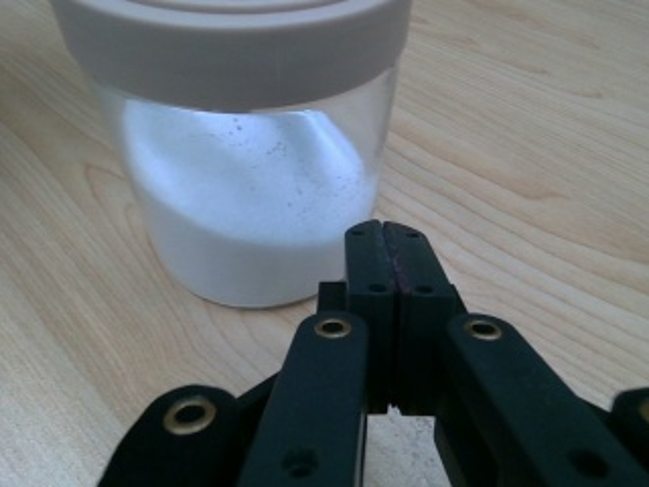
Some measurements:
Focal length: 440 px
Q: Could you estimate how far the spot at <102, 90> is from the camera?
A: approx. 9.4 centimetres
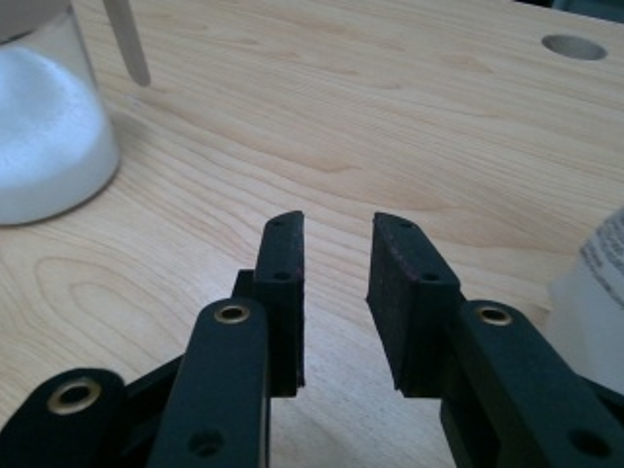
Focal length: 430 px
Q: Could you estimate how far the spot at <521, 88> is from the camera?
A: approx. 28.9 centimetres
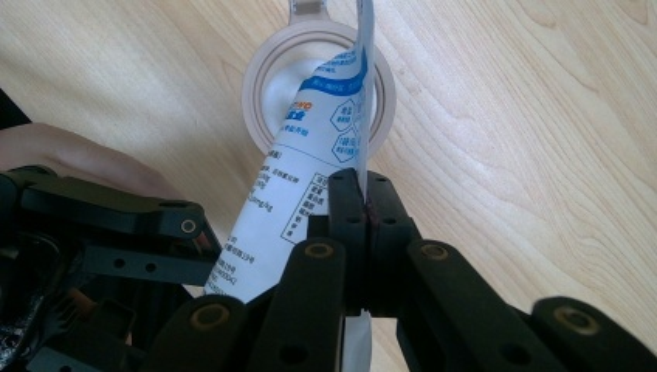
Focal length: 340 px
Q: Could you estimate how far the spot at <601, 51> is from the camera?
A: approx. 27.0 centimetres
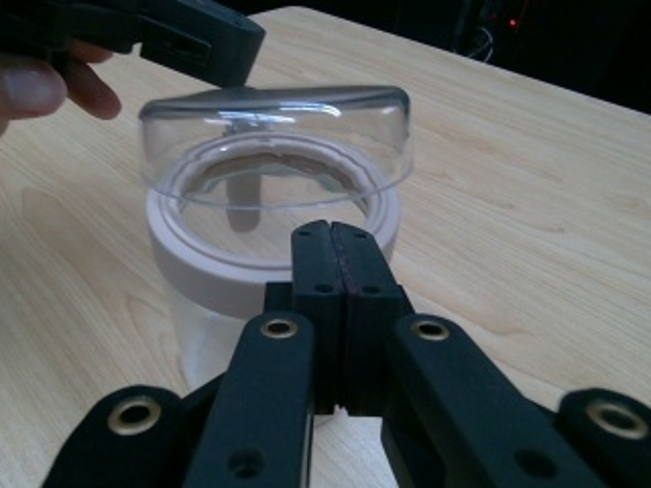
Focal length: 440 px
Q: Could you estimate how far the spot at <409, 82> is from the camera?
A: approx. 44.7 centimetres
